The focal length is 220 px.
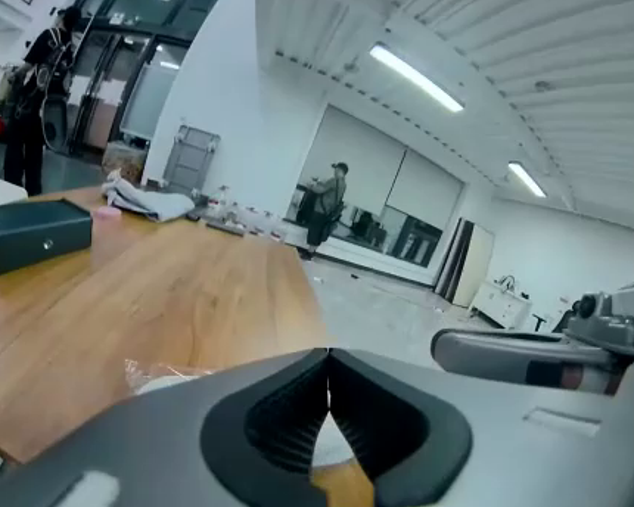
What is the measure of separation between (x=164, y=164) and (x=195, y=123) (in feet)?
2.411

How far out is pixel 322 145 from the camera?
3.257 metres

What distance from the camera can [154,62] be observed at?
239.3 cm

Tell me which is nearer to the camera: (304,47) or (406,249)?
(304,47)

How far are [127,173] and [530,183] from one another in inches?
228.71

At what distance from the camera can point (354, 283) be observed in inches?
123.49

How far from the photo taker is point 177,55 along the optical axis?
8.034ft

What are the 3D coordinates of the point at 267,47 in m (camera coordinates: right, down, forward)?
(-0.638, -2.527, 2.101)

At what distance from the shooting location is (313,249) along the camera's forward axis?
334.6cm

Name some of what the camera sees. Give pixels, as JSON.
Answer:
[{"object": "bag", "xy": [161, 376]}]

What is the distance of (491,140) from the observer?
96.52 inches

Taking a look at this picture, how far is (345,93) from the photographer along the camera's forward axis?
2949 millimetres

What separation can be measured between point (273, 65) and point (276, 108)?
0.665 metres

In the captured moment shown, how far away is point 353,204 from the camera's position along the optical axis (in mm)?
3684

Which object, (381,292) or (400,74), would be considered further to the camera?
(381,292)

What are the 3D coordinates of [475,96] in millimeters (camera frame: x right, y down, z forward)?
(1724, -1705, 1773)

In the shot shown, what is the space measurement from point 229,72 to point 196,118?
2.661ft

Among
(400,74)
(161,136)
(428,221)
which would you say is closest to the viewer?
(400,74)
